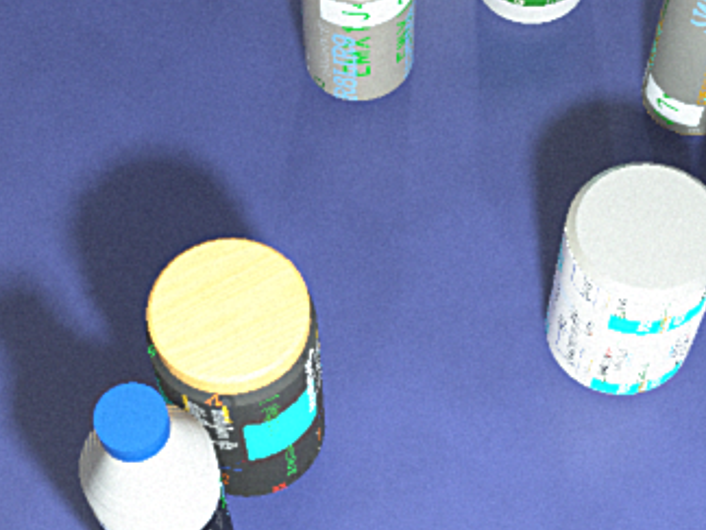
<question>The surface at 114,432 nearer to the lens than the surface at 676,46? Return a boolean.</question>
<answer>true</answer>
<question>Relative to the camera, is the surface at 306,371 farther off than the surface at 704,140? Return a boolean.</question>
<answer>false</answer>
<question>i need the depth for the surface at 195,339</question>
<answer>Depth: 0.702m.</answer>
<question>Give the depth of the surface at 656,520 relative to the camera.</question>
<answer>Somewhere near 0.805m.</answer>
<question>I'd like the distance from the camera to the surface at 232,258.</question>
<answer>0.720m.</answer>
